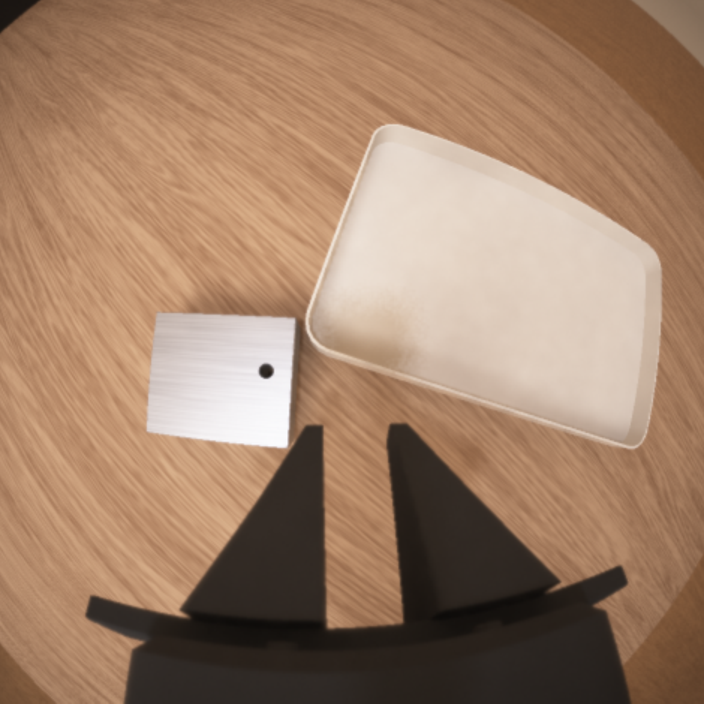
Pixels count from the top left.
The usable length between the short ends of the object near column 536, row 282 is 10 inches.
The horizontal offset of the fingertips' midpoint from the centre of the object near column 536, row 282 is 6 inches.
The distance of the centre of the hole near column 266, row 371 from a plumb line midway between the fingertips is 2 inches.
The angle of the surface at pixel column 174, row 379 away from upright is 90 deg.
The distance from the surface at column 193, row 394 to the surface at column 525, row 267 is 9 inches.
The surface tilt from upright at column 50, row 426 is 90 deg.
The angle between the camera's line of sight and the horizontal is 82 deg.
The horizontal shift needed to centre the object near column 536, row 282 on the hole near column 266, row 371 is 7 inches.
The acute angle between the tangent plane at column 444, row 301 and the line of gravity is 90 deg.
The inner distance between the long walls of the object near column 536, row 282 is 6 inches.
